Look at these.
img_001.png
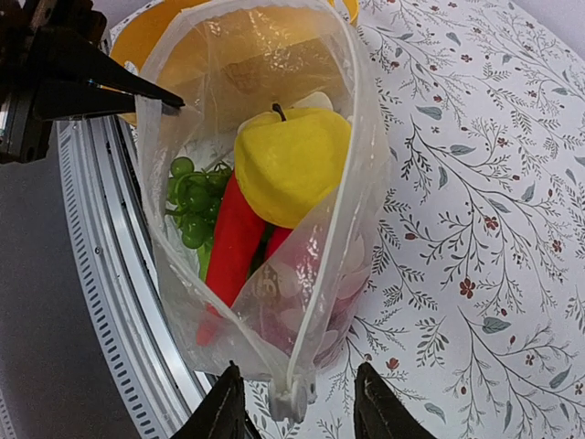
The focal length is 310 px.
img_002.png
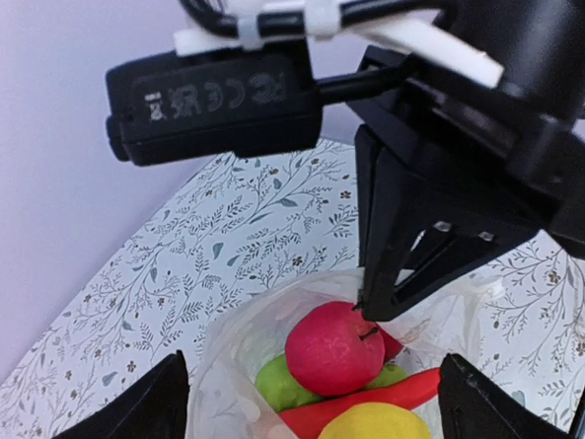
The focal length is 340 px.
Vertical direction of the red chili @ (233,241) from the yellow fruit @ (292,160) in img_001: down
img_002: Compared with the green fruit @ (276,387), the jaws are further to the right in the image.
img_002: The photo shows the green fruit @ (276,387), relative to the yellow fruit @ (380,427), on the left.
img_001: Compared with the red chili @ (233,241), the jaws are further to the right in the image.
